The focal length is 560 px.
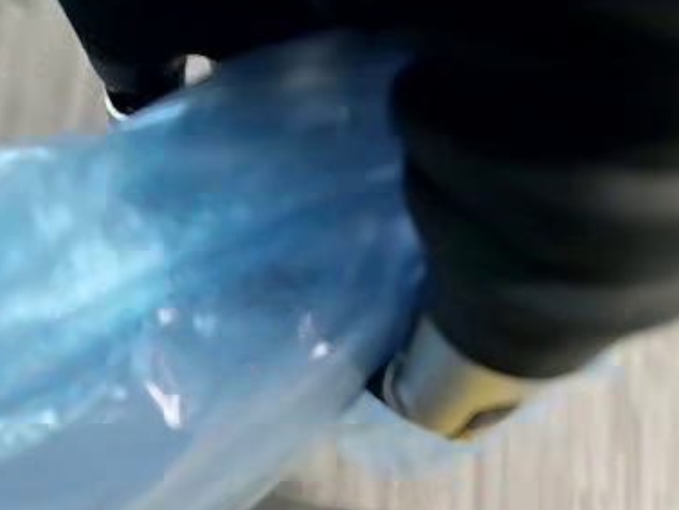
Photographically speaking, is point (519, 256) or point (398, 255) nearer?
point (519, 256)

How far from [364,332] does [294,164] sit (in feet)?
0.10

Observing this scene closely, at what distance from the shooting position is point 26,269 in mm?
105

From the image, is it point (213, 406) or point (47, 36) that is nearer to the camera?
point (213, 406)

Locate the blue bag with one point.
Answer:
(31,370)

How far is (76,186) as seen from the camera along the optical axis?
10.3 centimetres

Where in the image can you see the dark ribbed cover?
(606, 172)

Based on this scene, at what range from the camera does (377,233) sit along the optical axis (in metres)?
0.10

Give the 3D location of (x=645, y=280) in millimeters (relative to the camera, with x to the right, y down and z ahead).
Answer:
(33, 3, 61)

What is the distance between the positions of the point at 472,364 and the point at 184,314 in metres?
0.05

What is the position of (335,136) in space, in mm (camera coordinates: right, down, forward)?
(-1, -19, 95)

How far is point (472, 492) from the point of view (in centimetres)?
101.2

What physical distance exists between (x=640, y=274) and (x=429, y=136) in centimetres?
2.7

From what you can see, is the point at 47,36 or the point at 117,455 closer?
the point at 117,455

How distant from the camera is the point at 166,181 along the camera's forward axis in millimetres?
99

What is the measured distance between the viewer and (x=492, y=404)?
9.0cm

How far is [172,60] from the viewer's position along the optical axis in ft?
0.30

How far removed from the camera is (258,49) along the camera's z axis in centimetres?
8.4

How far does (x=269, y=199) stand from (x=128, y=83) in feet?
0.12
